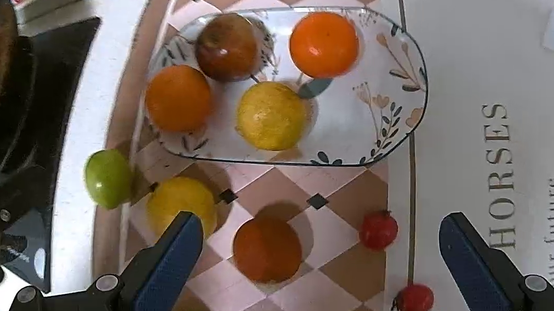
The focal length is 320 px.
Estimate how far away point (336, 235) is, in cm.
26.7
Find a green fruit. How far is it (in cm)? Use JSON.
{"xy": [106, 169], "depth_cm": 25.9}
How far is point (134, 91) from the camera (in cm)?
33.4
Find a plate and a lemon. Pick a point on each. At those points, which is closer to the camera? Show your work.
Plate: at (361, 113), depth ≈ 28.9 cm
Lemon: at (271, 115), depth ≈ 24.3 cm
Depths: 24.3 < 28.9
Answer: lemon
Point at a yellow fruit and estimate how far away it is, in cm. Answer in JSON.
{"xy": [175, 195], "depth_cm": 23.6}
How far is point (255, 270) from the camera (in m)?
0.219
